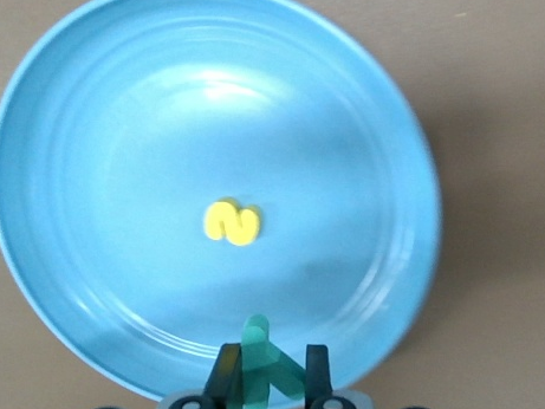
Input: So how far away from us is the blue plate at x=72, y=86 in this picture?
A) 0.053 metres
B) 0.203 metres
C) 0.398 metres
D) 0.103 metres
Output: B
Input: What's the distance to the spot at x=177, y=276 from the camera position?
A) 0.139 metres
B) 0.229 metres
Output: B
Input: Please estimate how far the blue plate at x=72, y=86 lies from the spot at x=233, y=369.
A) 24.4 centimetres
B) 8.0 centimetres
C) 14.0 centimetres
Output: C
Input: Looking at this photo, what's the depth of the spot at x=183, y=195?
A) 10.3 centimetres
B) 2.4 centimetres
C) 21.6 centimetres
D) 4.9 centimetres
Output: C
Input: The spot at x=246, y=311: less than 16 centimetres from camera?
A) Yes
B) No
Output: B
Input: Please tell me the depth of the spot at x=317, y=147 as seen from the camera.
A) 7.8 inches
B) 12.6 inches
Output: A
